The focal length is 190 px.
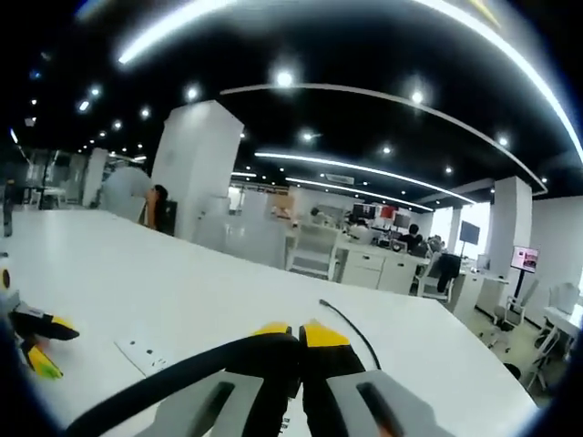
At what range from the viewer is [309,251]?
198.0 cm

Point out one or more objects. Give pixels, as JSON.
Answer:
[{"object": "cable", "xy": [173, 378]}, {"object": "person", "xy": [132, 191]}, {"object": "port panel", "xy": [146, 350]}]

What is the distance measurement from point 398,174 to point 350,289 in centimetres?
491.3

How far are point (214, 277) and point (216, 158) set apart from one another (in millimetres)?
2730

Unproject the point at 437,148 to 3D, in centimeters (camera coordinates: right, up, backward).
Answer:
(280.9, 160.6, -274.5)

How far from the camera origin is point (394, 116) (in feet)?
8.002

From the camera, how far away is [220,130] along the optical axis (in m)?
2.609

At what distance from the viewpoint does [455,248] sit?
445.7 centimetres

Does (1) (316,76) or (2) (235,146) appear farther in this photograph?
(2) (235,146)

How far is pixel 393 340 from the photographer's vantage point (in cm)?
34.2

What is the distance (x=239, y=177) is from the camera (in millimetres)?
5074

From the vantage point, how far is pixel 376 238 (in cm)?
289.9

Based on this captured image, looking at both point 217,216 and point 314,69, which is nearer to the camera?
point 217,216

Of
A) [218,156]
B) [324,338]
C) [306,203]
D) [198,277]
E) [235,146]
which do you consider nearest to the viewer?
[324,338]

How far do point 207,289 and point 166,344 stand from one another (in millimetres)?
238

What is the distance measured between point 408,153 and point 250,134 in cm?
369.3

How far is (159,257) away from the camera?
0.560m

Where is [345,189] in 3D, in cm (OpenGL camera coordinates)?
(141.1, 112.0, -507.1)
